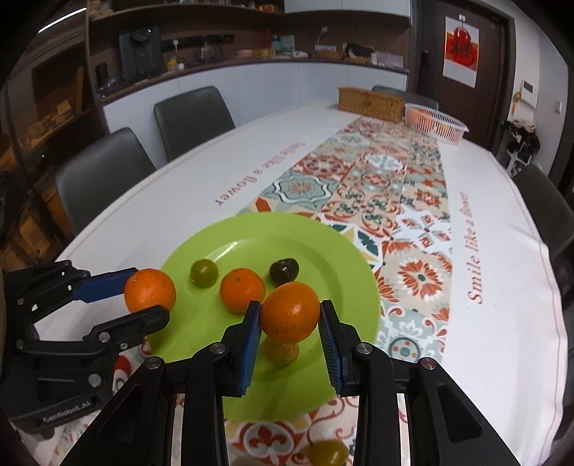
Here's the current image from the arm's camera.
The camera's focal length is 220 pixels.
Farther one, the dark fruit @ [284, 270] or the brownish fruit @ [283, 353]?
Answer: dark fruit
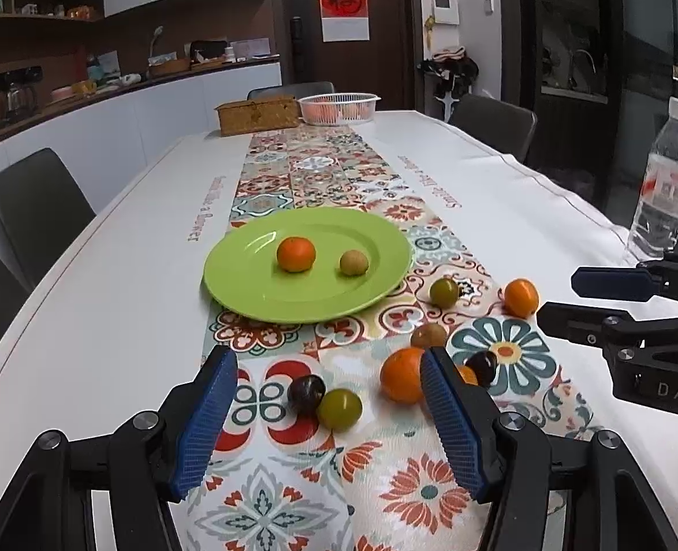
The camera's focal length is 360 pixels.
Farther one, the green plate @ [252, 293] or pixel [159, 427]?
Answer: green plate @ [252, 293]
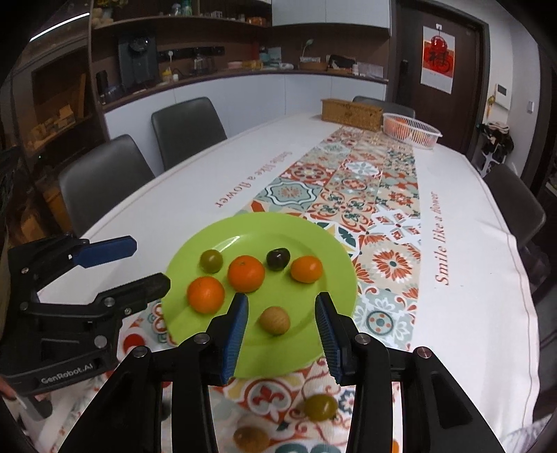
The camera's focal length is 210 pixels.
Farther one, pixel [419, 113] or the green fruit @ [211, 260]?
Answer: pixel [419, 113]
